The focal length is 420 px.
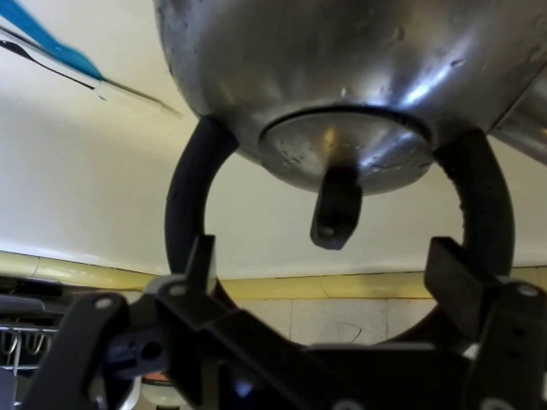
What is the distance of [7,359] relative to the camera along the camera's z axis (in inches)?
16.31

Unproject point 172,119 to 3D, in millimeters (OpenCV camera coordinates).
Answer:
(-105, -89, 429)

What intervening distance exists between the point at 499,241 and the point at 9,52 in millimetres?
365

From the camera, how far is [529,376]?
0.079 meters

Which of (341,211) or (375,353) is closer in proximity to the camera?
(375,353)

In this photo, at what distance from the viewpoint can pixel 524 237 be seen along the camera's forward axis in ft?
0.890

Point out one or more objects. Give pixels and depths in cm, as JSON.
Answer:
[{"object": "black knob", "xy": [337, 210], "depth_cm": 16.9}]

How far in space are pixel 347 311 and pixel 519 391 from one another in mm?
328

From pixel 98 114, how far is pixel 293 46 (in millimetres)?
330

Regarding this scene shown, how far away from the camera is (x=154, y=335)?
0.111 meters

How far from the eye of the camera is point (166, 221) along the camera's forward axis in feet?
0.590

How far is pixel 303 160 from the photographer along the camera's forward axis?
0.178m

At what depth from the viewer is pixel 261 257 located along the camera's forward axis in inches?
16.61

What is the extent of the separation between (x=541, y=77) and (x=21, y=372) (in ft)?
1.632

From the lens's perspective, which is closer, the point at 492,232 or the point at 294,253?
the point at 492,232

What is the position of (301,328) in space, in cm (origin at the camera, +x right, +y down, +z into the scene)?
(2.8, 12.5, 42.5)

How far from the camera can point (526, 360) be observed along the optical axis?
8.6cm

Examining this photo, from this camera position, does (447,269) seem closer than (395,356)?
No
